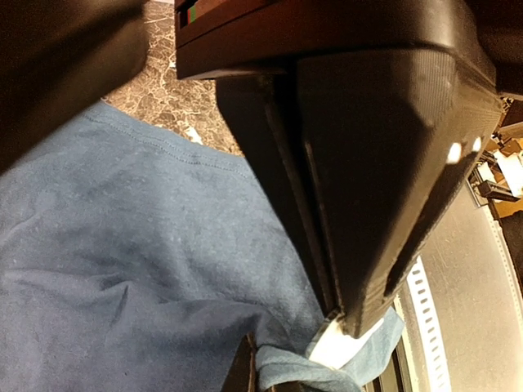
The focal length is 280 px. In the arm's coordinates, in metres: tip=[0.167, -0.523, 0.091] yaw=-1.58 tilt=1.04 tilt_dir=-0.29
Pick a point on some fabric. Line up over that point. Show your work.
Fabric: at (148, 253)
Where the gripper would land: (261, 345)
Offset right in the picture ≈ -0.041 m
Offset up in the picture ≈ 0.054 m
Picture right, in the arm's axes = (cos(yaw), sin(yaw)) = (cos(-1.58), sin(-1.58)) = (-0.009, -1.000)
Picture up, in the arm's axes = (-sin(yaw), cos(yaw)) = (1.000, -0.009)
Move = offset right * picture right + offset up * picture up = -0.041 * (-0.009, -1.000) + 0.054 * (1.000, -0.009) = (0.054, 0.041) m
New position = tip + move = (0.167, -0.523) + (0.054, 0.041) = (0.221, -0.482) m
Length of the move = sqrt(0.054^2 + 0.041^2) = 0.068 m
Already lined up (within 0.02 m)? 0.068 >= 0.02, so no
